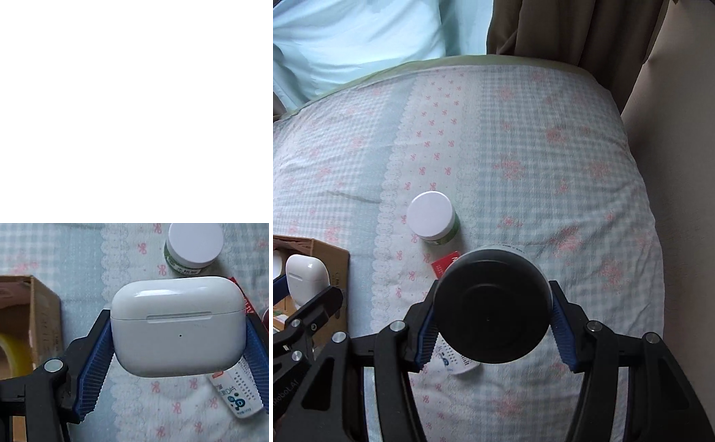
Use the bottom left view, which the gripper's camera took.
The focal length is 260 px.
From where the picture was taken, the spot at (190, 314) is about 0.098 m away.
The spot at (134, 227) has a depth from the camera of 0.332 m.
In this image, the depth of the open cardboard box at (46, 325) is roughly 0.265 m.
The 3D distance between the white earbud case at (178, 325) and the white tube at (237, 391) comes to 0.219 m.
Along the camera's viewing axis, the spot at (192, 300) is 0.097 m out.
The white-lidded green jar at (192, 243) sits 0.280 m from the camera.
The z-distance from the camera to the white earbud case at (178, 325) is 0.100 m.
